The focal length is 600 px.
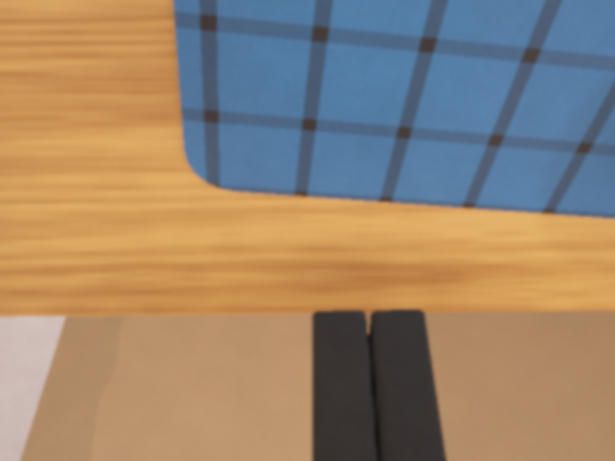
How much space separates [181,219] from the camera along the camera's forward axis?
6.54 inches

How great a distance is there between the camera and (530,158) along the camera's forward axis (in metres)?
0.149

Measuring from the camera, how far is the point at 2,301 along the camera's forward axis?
19.2 centimetres

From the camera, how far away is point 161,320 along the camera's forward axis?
1.955ft

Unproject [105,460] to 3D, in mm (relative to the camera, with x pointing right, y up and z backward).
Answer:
(-168, -193, -498)

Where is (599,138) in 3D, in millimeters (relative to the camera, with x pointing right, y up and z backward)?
(71, 22, -145)

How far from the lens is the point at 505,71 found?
0.432 feet

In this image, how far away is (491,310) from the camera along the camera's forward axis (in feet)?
0.647

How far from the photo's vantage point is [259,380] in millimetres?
548

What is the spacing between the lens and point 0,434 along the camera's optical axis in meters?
2.305

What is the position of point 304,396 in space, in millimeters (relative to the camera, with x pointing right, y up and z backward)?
(-2, -151, -536)

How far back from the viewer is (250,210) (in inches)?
6.44
